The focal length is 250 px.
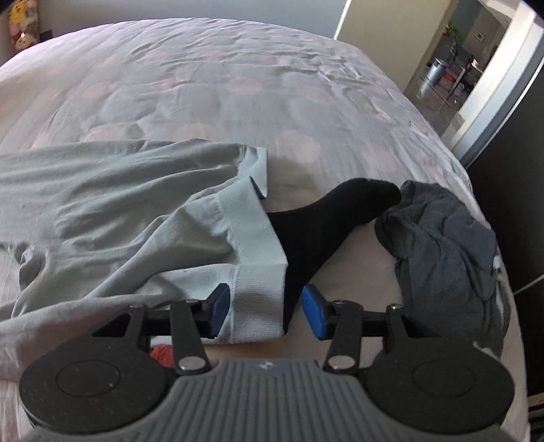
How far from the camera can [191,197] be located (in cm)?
27.7

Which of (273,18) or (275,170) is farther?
(273,18)

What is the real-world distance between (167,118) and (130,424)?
0.401 meters

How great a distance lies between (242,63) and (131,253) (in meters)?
0.492

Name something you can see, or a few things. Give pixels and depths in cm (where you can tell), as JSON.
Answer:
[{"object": "ribbed cuff", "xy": [255, 272]}, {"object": "black sock", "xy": [340, 210], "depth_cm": 25.1}, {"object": "doorway", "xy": [452, 67], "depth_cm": 237.6}, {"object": "bed cover", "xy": [221, 84], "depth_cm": 42.5}, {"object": "crumpled dark grey garment", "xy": [449, 244], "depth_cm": 24.0}]

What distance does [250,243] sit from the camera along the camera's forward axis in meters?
0.218

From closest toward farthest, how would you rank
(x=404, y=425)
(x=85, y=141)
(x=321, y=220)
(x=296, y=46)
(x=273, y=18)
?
1. (x=404, y=425)
2. (x=321, y=220)
3. (x=85, y=141)
4. (x=296, y=46)
5. (x=273, y=18)

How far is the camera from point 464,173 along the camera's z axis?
1.501 feet

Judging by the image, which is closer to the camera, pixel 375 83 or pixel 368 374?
pixel 368 374

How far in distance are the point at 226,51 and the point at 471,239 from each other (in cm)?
65.8

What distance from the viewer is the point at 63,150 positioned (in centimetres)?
28.1

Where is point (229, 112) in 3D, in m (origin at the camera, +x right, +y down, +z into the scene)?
(-0.062, -0.189, 0.381)

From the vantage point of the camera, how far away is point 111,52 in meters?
0.478

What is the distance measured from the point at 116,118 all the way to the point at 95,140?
56 mm

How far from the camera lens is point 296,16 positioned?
4.129 ft

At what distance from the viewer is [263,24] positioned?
80.1cm

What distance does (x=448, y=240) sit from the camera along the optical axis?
0.243 m

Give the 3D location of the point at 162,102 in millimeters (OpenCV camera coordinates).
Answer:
(-178, -214, 369)
